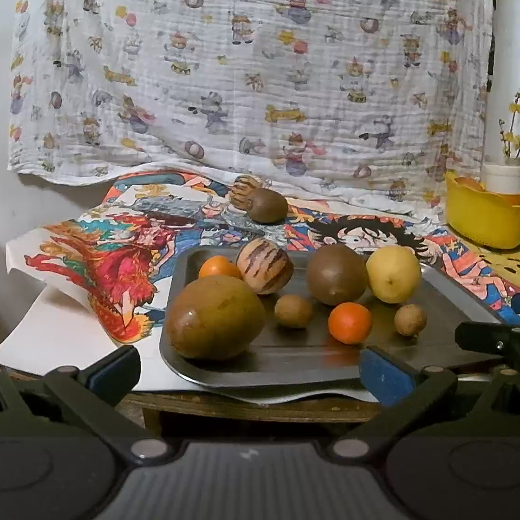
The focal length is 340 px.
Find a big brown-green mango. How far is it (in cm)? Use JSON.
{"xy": [216, 317], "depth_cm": 18.9}
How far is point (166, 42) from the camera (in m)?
0.502
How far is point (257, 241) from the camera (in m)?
0.298
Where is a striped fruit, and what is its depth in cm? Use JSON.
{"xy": [244, 189], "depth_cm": 49.6}
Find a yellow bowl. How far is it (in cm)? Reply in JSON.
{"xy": [488, 217], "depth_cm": 47.5}
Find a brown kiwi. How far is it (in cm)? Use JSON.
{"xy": [336, 273], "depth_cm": 28.1}
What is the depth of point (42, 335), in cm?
21.9
